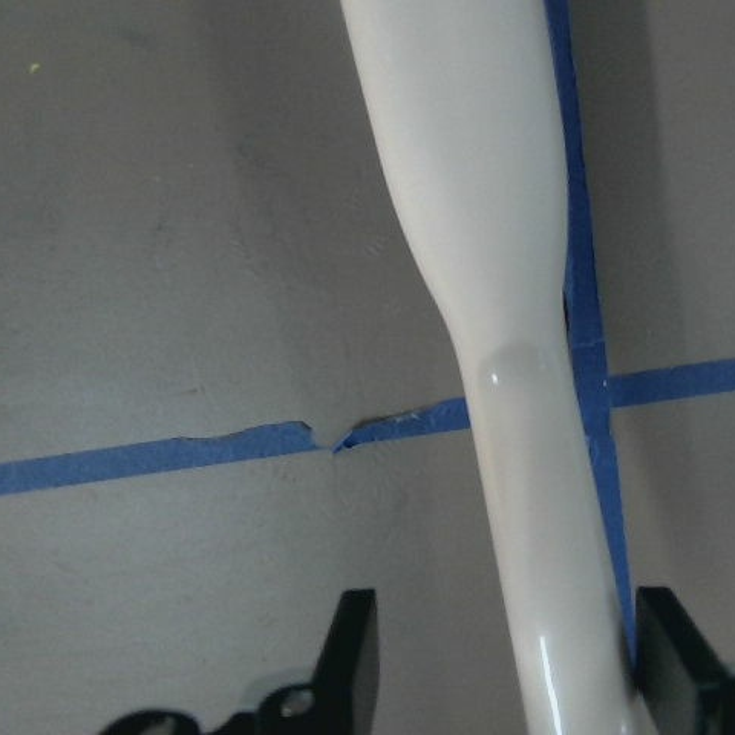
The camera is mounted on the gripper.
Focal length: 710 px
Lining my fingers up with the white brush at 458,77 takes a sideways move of 1.1 cm to the left.
